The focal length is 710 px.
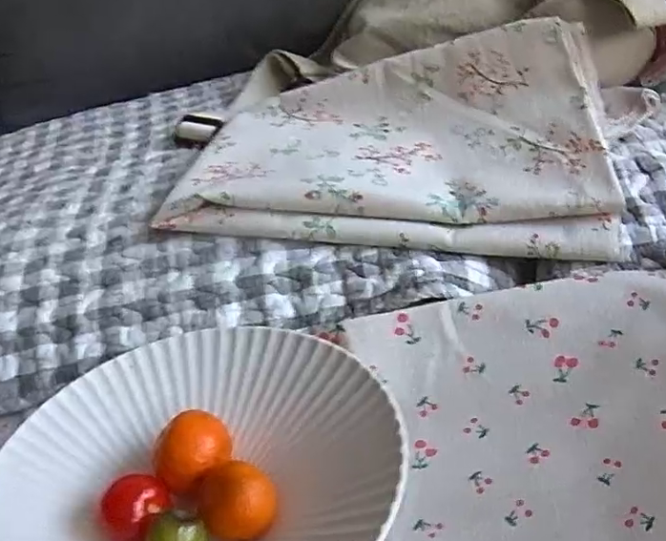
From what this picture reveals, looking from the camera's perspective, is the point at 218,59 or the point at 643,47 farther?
the point at 218,59

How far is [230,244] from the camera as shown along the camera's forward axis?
45.9 centimetres

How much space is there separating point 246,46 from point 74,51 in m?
0.217

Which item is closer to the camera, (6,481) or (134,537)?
(134,537)

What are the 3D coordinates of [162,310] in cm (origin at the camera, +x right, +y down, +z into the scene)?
(-10.5, 2.4, 43.2)

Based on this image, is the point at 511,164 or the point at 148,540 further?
the point at 511,164

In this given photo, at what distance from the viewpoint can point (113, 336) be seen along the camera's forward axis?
16.82 inches

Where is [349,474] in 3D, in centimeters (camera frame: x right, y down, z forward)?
(0.8, 8.8, 30.2)

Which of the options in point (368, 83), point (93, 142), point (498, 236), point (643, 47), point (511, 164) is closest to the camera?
point (498, 236)

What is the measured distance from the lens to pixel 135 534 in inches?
11.79

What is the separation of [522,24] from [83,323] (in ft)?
1.284

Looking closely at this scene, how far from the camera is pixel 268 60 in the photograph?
74.2 cm

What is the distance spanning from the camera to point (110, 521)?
0.303m

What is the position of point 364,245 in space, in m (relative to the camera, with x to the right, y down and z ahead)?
(0.020, -0.016, 0.447)

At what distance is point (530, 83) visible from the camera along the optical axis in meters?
0.514

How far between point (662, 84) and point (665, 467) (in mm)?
368

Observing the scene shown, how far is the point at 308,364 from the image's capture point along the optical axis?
362 mm

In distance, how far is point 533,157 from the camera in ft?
1.537

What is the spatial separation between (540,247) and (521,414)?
0.370ft

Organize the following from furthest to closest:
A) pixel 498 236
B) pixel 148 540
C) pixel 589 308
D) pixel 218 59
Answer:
1. pixel 218 59
2. pixel 498 236
3. pixel 589 308
4. pixel 148 540

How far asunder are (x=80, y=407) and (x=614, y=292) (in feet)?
1.005

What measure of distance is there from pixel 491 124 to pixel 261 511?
33.8 centimetres

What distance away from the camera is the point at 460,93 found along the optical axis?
1.767 feet
